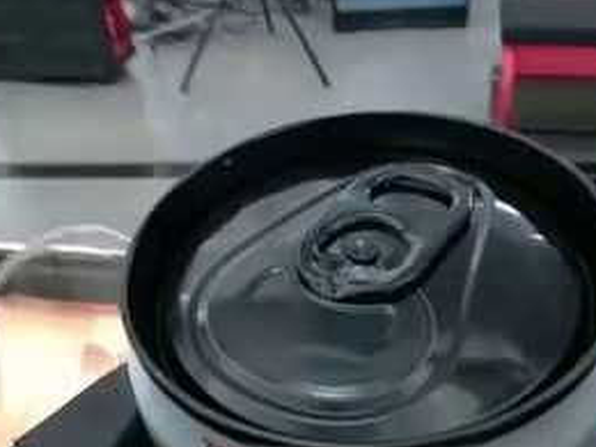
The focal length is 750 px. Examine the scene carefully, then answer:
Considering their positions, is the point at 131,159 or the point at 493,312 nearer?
the point at 493,312

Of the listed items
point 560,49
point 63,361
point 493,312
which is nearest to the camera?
point 493,312

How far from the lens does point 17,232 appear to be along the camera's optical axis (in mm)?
1853

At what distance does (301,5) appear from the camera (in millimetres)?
2804

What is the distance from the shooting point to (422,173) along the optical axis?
0.090 meters

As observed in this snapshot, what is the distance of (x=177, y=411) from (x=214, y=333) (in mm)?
10

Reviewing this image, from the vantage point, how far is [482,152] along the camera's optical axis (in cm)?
9.1

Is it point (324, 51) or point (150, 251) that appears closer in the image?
point (150, 251)

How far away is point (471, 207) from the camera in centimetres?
8.5

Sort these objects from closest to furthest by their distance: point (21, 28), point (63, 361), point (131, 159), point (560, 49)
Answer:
point (63, 361) < point (560, 49) < point (131, 159) < point (21, 28)

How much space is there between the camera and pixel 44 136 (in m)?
2.196

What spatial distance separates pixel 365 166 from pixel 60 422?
47 millimetres

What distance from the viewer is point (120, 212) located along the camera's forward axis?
1.899 meters

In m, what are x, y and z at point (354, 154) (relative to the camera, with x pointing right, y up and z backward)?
(0.007, 0.009, -0.095)

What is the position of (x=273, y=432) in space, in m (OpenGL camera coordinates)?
(-0.002, -0.019, -0.065)

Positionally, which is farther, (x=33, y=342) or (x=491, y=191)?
(x=33, y=342)

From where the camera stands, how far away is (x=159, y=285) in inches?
3.26

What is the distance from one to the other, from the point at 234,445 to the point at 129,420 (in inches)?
0.79

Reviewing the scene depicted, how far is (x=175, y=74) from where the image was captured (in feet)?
8.075

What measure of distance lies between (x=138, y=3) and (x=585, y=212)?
272.7cm

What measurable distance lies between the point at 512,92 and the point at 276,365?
202.2 centimetres

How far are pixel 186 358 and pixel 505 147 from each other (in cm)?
4.5

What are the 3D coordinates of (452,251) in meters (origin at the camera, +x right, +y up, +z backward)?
(0.017, -0.003, -0.080)
